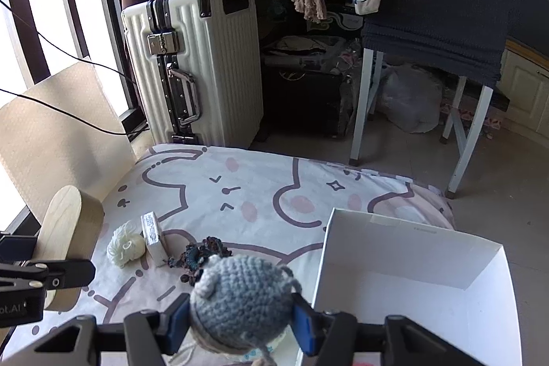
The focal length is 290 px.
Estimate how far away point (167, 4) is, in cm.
46.1
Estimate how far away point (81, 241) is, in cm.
17.2
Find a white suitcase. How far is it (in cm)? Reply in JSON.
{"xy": [193, 45], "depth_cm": 52.3}
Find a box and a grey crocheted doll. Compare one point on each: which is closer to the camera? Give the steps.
Box: at (447, 280), depth ≈ 37.0 cm
Grey crocheted doll: at (241, 301), depth ≈ 11.3 cm
Depths: 11.3 < 37.0
Closer: grey crocheted doll
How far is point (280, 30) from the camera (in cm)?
112.1
